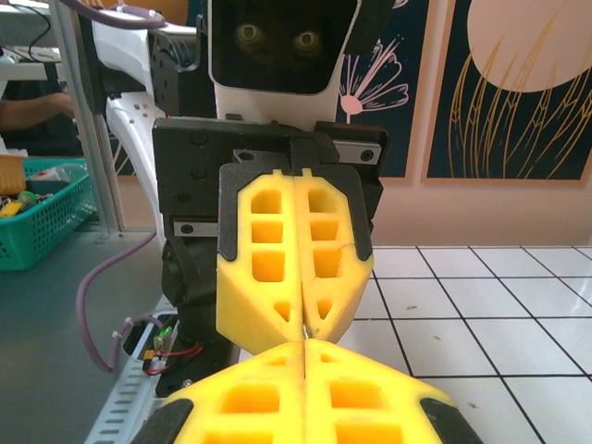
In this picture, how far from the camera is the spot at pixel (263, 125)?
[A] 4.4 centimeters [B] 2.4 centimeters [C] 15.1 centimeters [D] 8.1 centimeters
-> C
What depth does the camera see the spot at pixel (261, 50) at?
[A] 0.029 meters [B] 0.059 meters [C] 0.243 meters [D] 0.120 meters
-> D
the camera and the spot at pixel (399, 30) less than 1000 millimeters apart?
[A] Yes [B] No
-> A
